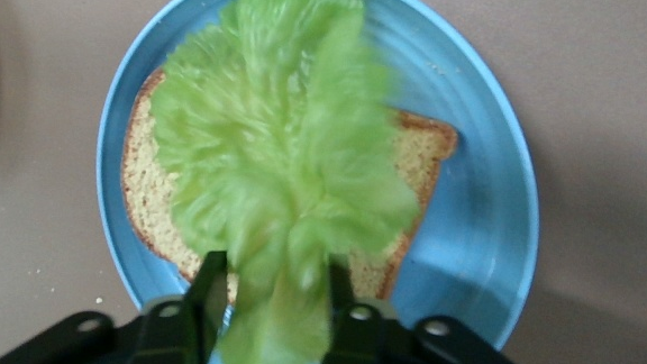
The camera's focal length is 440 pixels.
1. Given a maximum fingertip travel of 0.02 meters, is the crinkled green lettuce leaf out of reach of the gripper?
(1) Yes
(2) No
(1)
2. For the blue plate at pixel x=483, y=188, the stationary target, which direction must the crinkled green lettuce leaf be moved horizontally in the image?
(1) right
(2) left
(1)
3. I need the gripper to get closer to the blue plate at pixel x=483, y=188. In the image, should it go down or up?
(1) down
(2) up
(2)
